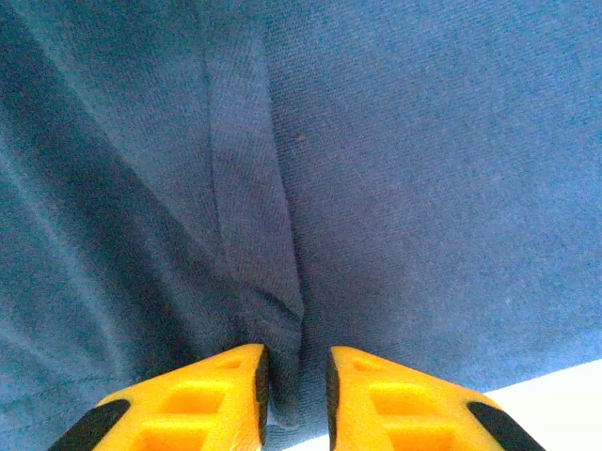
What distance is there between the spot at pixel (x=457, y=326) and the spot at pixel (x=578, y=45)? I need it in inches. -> about 2.6 in
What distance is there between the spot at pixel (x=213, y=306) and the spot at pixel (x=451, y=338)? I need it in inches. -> about 2.3 in
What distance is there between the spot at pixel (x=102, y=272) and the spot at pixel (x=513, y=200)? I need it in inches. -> about 3.6 in
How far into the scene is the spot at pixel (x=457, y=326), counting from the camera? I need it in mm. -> about 92 mm
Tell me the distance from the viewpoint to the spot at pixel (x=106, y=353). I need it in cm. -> about 8.5 cm
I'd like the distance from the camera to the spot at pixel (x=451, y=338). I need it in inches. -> about 3.7 in
